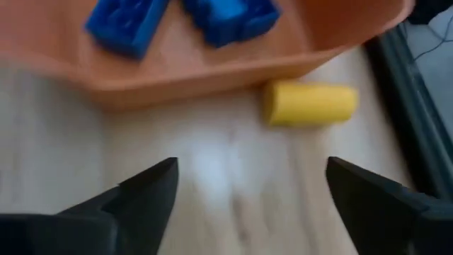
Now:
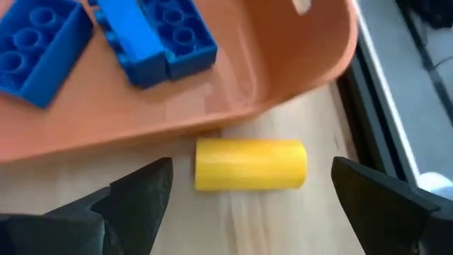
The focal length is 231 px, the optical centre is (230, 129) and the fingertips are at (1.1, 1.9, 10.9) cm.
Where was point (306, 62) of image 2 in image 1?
[361, 22]
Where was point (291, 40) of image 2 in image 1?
[342, 7]
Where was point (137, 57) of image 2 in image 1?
[222, 16]
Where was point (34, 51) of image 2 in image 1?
[138, 10]
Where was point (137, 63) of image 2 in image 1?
[221, 21]
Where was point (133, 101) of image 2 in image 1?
[209, 57]
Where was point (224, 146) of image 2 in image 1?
[295, 87]
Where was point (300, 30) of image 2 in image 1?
out of view
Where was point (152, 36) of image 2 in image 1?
[234, 0]
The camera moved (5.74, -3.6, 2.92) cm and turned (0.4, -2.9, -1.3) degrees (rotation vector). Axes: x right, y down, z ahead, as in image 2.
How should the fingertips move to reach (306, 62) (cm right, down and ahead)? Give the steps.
Same point in image 1: (361, 22)
Lens distortion: small
With the camera's turn undone = (361, 22) rotated by (-0.4, 2.9, 1.3) degrees = (379, 24)
Parallax in x = 379 − 306 = 73 px
Pixels from centre = 379 − 230 = 149 px
Depth = (focal length × move right − pixels from centre × move ahead) ÷ parallax = (231 × 5.74 − 149 × 2.92) ÷ 73 = (1325.94 − 435.08) ÷ 73 = 890.86 ÷ 73 = 12.2 cm
Right of the camera = (x − centre x) × depth ÷ focal length = (306 − 230) × 12.2 ÷ 231 = 4.0 cm
Down from the camera = (y − centre y) × depth ÷ focal length = (62 − 129) × 12.2 ÷ 231 = -3.5 cm
Offset = (right, down, depth) − fingertips = (4.0, -3.5, 12.2) − (1.1, 1.9, 10.9) = (2.9, -5.4, 1.3) cm
Between the fingers? no
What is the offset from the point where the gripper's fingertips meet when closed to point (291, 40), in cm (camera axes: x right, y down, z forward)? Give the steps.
Same point in image 1: (342, 7)
Lens distortion: small
With the camera's turn undone = (342, 7) rotated by (-0.4, 2.9, 1.3) degrees = (359, 9)
Parallax in x = 359 − 291 = 68 px
Pixels from centre = 359 − 230 = 129 px
Depth = (focal length × move right − pixels from centre × move ahead) ÷ parallax = (231 × 5.74 − 129 × 2.92) ÷ 68 = (1325.94 − 376.68) ÷ 68 = 949.26 ÷ 68 = 14.0 cm
Right of the camera = (x − centre x) × depth ÷ focal length = (291 − 230) × 14.0 ÷ 231 = 3.7 cm
Down from the camera = (y − centre y) × depth ÷ focal length = (40 − 129) × 14.0 ÷ 231 = -5.4 cm
Offset = (right, down, depth) − fingertips = (3.7, -5.4, 14.0) − (1.1, 1.9, 10.9) = (2.6, -7.3, 3.1) cm
Between the fingers? no
